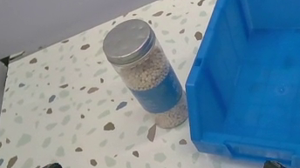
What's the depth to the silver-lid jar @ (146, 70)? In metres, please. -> That's 0.38 metres.
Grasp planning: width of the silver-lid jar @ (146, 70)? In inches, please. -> About 2 inches, judging by the image.
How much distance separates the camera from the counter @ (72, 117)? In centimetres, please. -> Maybe 54 centimetres.
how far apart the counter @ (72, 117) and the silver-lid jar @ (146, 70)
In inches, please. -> The distance is about 9 inches.
